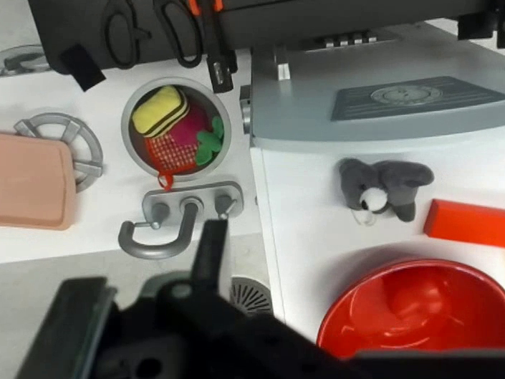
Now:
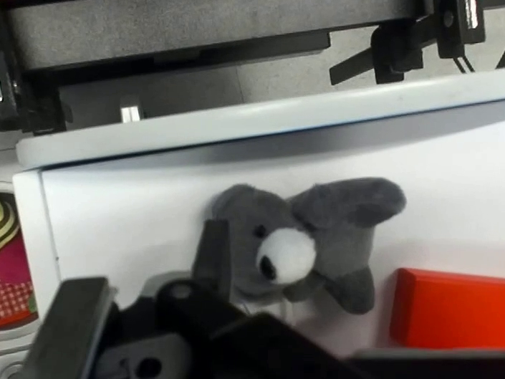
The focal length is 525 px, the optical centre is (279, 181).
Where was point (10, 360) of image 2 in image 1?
[186, 195]
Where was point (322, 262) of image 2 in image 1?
[391, 199]
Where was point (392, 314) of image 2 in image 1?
[425, 222]
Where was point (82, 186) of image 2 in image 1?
[280, 154]
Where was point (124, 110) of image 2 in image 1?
[279, 66]
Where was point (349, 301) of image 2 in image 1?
[402, 216]
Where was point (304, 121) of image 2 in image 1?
[387, 149]
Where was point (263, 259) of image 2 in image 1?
[362, 201]
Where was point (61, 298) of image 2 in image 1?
on the gripper
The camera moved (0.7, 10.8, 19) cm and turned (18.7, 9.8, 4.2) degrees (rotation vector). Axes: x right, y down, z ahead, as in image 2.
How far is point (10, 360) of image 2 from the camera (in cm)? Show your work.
Match in image 1: (186, 195)
Lens distortion: small
With the camera's turn undone = (186, 195) rotated by (-18.7, -9.8, -4.2) degrees = (87, 391)
Disparity in x = 87 − 10 = 77 px
Pixels from centre = 87 − 279 = -192 px
Depth = (focal length × move right − pixels from centre × move ahead) / disparity = (525 × 0.7 − (-192) × 19) / 77 = (367.5 − (-3648)) / 77 = 4015.5 / 77 = 52.1 cm
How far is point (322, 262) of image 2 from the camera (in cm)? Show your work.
Match in image 1: (391, 199)
Lens distortion: small
With the camera's turn undone = (391, 199) rotated by (-18.7, -9.8, -4.2) degrees = (311, 371)
Disparity in y = 371 − 262 = 109 px
Pixels from centre = 371 − 181 = 190 px
Depth = (focal length × move down − pixels from centre × move ahead) / disparity = (525 × 10.8 − 190 × 19) / 109 = (5670 − 3610) / 109 = 2060 / 109 = 18.9 cm
